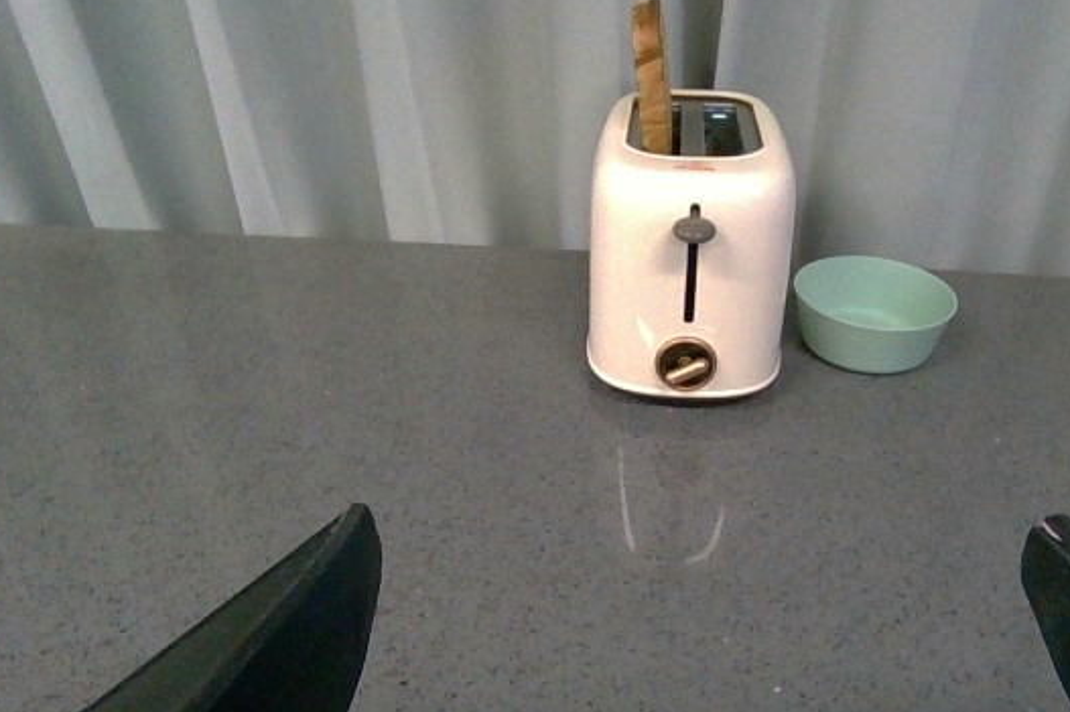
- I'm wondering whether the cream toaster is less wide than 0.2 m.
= yes
